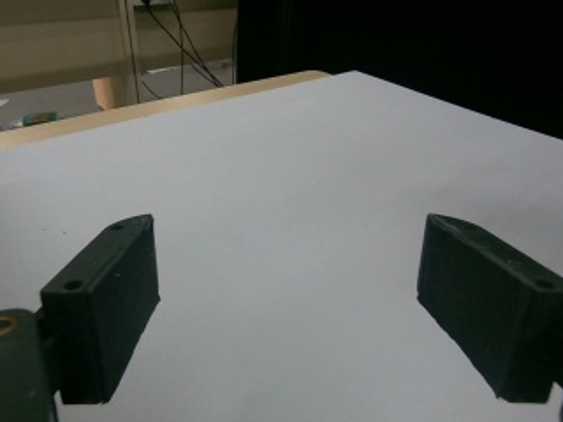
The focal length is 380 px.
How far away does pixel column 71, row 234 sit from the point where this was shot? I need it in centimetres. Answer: 27.3 cm.
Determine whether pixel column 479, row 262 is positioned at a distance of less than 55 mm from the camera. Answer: No.
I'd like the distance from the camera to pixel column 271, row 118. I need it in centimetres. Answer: 49.1 cm.
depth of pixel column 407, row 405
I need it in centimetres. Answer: 20.0 cm.
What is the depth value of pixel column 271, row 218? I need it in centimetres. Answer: 31.6 cm.
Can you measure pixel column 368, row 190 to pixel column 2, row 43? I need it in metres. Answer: 1.587 m.
